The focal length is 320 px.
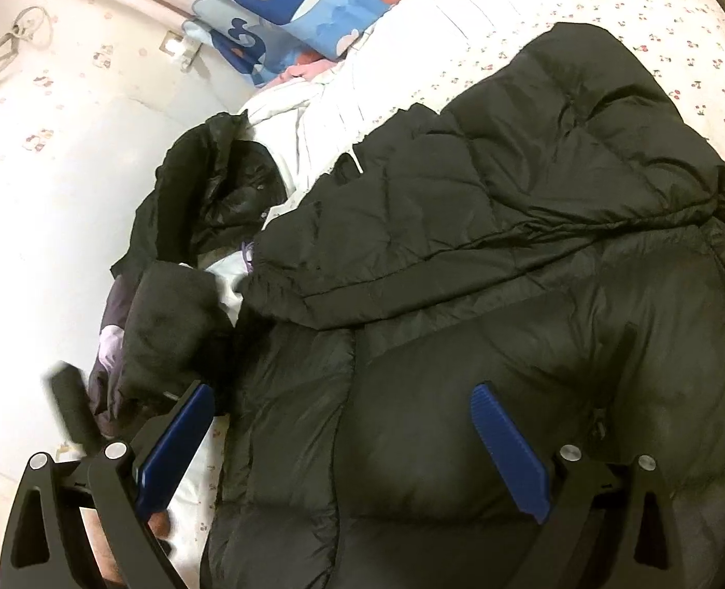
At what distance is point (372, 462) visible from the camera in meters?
0.210

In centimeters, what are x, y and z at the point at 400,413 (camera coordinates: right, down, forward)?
(2.7, 8.3, 21.4)

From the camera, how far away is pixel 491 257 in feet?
0.727

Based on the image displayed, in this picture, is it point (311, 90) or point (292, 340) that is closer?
point (292, 340)

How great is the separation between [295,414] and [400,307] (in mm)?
138

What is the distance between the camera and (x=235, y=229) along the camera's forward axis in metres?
0.646

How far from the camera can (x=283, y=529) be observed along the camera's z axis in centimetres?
22.2

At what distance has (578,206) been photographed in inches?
7.23

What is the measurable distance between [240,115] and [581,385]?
0.782 meters

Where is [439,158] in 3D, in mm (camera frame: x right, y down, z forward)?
(70, -122, 266)

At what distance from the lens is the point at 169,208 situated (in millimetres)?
572

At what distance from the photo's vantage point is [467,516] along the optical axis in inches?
5.89

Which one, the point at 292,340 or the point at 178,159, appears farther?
the point at 178,159

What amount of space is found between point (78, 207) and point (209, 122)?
523mm

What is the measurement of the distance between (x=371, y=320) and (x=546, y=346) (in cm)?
15.5

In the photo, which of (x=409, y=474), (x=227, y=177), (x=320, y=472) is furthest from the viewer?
(x=227, y=177)

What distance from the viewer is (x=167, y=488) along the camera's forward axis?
0.067 metres

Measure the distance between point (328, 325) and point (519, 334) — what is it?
7.02 inches

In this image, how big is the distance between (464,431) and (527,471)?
115 mm

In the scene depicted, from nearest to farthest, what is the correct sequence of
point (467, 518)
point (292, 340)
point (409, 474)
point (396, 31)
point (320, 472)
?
point (467, 518) < point (409, 474) < point (320, 472) < point (292, 340) < point (396, 31)

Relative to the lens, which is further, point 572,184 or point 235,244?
point 235,244

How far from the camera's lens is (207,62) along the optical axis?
76.2cm

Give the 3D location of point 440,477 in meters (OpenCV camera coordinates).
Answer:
(0.050, 0.114, 0.174)
